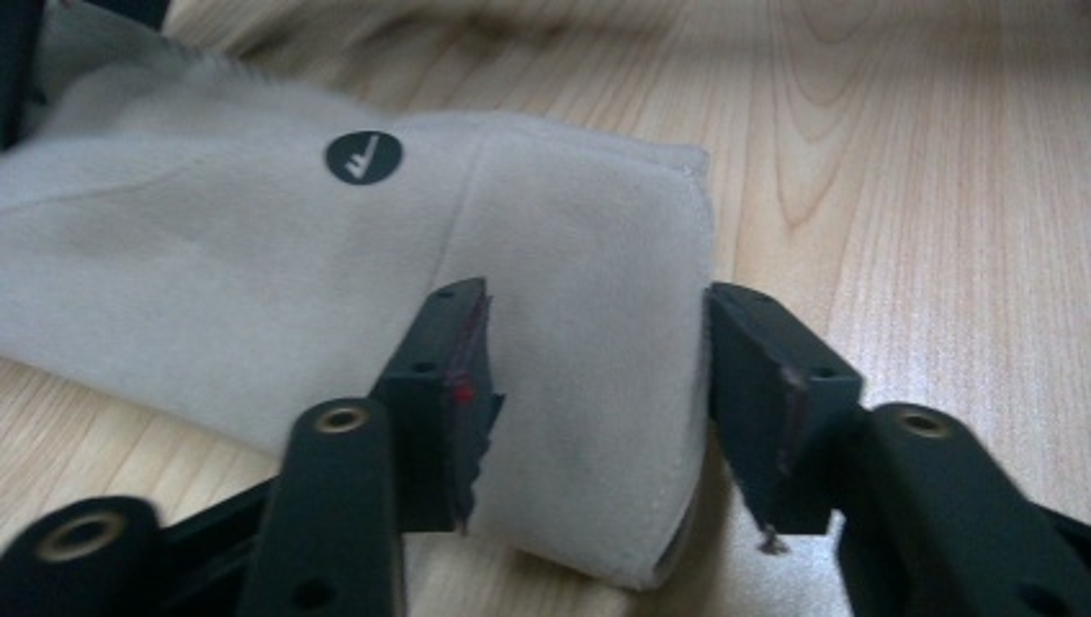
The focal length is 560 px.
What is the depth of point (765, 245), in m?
0.131
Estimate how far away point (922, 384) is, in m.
0.110
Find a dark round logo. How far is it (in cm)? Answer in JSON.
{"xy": [361, 152], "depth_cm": 13.6}
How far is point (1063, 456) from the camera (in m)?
0.101
